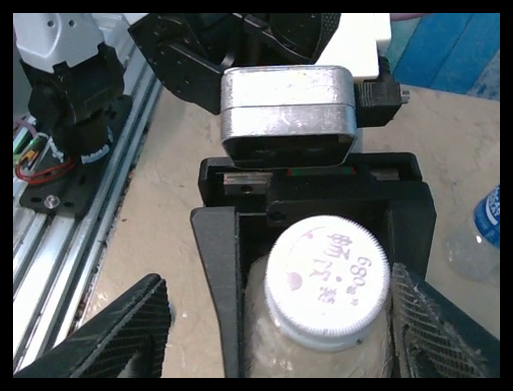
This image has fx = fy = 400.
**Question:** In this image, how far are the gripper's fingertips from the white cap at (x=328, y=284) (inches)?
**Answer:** 0.5 inches.

